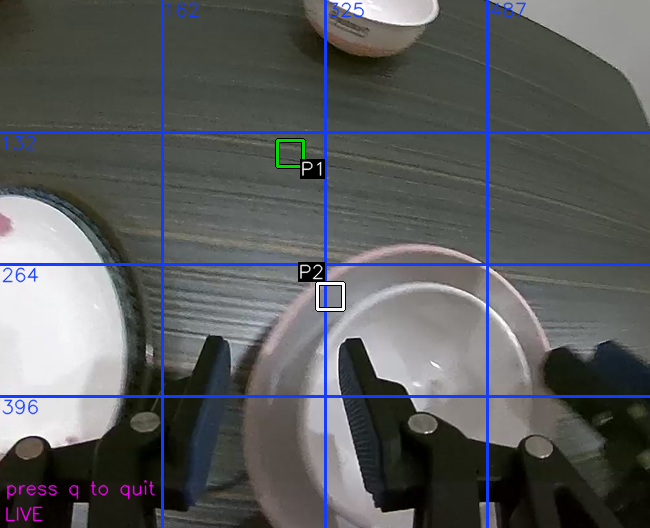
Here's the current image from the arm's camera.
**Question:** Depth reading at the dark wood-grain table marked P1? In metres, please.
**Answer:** 0.249 metres

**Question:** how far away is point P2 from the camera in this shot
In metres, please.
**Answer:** 0.147 metres

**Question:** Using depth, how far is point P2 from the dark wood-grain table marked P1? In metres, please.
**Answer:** 0.134 metres

